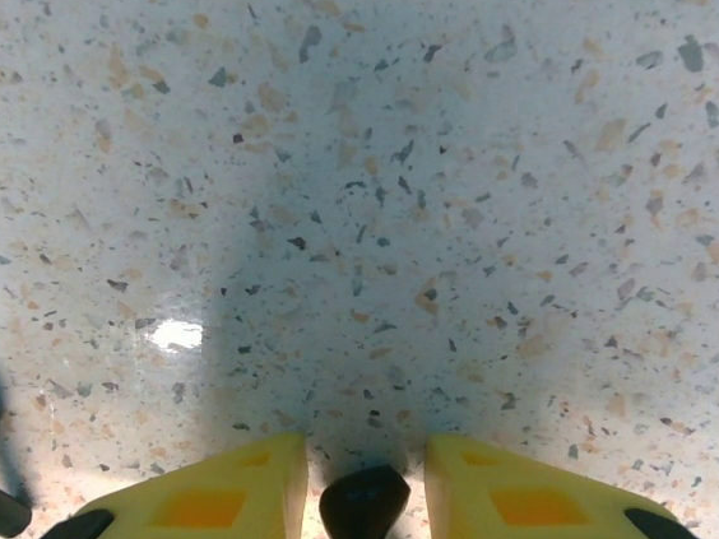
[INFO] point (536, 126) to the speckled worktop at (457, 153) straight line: 0.5in
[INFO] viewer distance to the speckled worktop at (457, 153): 3.0in
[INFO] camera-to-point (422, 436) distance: 3.6in
